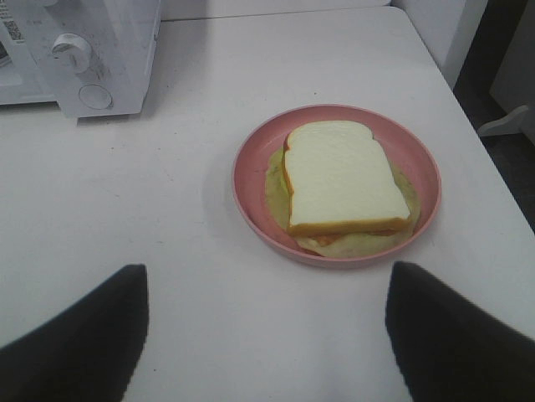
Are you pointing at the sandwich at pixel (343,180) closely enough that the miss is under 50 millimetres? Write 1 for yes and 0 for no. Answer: 0
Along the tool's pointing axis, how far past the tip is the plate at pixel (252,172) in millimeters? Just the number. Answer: 330
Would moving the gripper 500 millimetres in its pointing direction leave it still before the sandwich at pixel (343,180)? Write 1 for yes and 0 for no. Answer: 0
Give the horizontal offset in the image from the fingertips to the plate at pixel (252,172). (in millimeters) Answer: left 10
